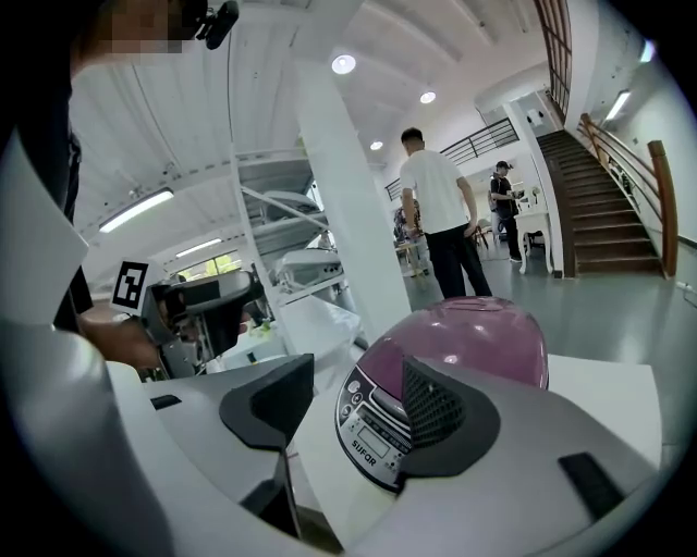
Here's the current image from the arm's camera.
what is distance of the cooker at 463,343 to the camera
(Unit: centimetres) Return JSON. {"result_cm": 18.6}
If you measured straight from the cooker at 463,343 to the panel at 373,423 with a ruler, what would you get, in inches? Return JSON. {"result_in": 5.8}
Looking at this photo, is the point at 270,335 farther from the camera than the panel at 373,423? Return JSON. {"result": true}
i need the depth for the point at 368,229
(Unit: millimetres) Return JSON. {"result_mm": 850}
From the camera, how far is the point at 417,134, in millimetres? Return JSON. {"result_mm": 1097}
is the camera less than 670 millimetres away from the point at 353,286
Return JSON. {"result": false}
